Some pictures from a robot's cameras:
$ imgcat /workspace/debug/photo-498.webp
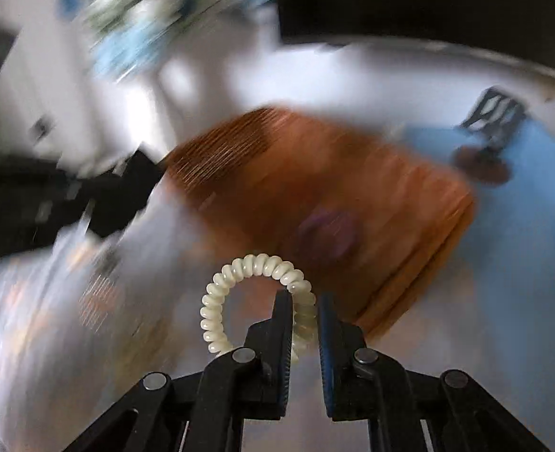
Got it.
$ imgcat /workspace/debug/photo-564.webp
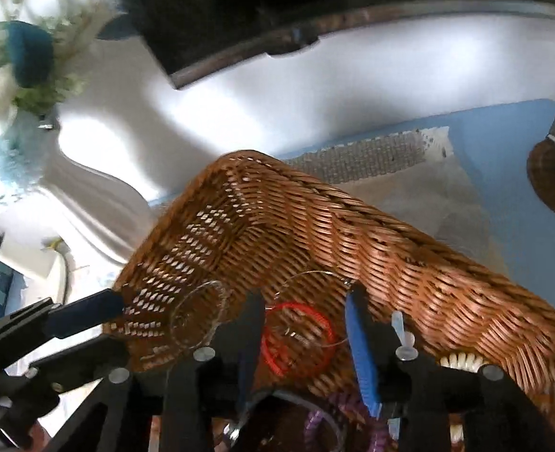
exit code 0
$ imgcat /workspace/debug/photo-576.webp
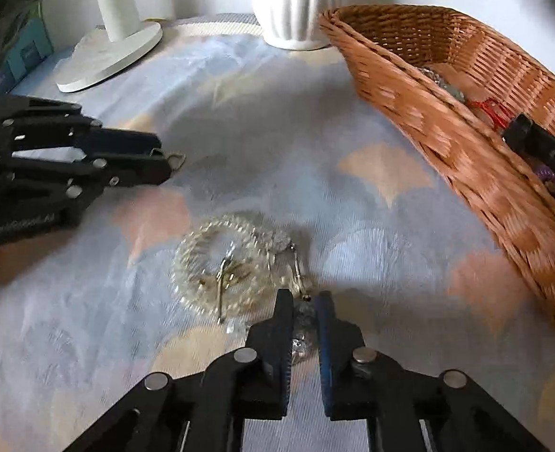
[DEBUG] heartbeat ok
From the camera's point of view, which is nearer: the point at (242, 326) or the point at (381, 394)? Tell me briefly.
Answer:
It looks like the point at (381, 394) is nearer.
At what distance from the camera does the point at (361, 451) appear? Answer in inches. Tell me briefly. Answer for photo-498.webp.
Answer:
About 5.8 inches from the camera.
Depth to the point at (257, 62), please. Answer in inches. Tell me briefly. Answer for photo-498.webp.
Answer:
15.3 inches.
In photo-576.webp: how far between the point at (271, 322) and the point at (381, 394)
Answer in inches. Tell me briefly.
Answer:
Estimated: 1.9 inches.
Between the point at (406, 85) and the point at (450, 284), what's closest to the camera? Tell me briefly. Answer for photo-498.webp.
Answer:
The point at (450, 284), by the look of it.
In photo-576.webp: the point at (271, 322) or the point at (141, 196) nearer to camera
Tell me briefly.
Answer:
The point at (271, 322) is closer to the camera.
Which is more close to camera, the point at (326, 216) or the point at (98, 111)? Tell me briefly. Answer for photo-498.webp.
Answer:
That's the point at (326, 216).
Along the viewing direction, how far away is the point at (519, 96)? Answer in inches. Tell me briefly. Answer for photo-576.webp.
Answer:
The depth is 6.9 inches.
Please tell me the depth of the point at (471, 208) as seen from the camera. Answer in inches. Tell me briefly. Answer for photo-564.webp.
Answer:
Somewhere near 7.7 inches.
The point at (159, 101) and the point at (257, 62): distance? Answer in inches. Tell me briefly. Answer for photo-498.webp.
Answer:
6.2 inches or so.
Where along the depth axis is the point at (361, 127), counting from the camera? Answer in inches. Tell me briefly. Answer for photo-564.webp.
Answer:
The point at (361, 127) sits about 11.1 inches away.
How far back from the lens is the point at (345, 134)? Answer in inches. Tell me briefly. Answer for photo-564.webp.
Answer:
The depth is 11.5 inches.
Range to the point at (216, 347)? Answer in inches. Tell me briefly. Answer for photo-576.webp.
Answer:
It's roughly 4.8 inches from the lens.
